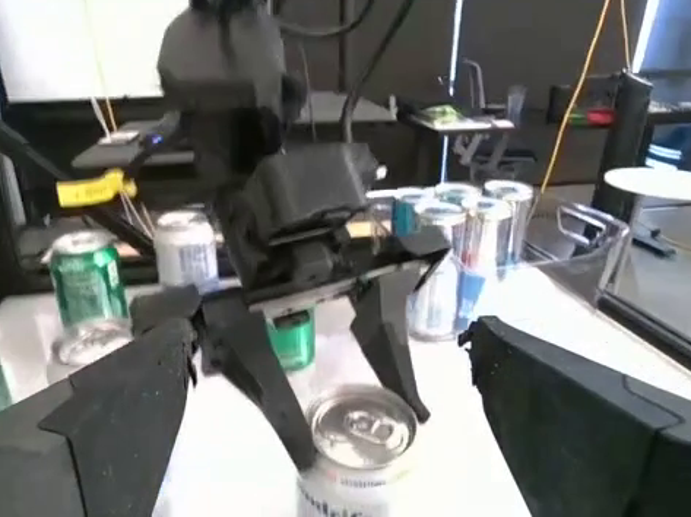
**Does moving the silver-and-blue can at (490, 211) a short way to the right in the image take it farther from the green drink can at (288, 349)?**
yes

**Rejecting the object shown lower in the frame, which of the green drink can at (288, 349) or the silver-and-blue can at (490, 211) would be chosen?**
the silver-and-blue can

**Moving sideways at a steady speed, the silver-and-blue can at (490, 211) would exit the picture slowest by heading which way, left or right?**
left

